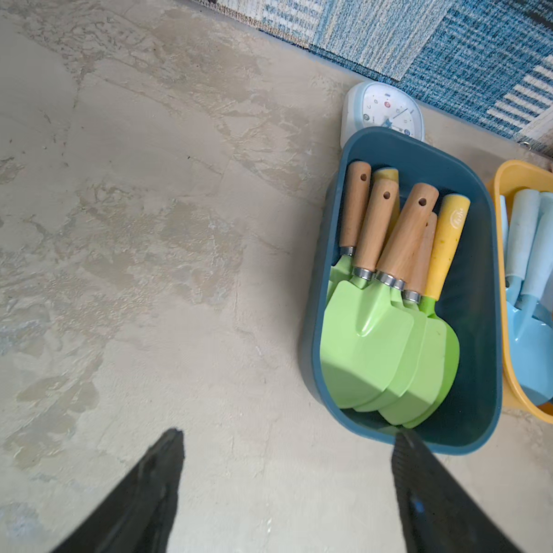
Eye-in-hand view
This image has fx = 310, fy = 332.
With pixel x increasing to the right, is the dark blue bin at <456, 431>'s x-coordinate minus the image centre's x negative or positive?
positive
Would turning the camera left reduce the error in centring the dark blue bin at <456, 431>?
no
